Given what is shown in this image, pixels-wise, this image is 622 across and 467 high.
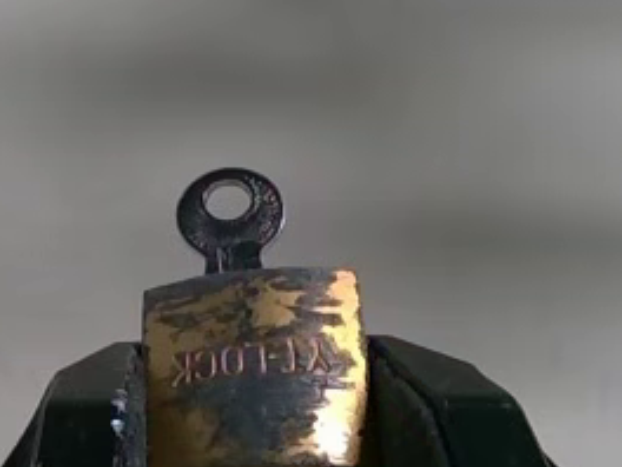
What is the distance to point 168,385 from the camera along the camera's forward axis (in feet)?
0.30

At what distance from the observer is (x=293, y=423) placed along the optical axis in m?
0.09

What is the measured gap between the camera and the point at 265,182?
10.4 centimetres

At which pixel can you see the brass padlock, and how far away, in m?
[253,387], 0.089 m

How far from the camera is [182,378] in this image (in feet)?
0.30

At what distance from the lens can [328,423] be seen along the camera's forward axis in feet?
0.29

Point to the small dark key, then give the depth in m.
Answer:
[227, 213], 0.105 m

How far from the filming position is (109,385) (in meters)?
0.08
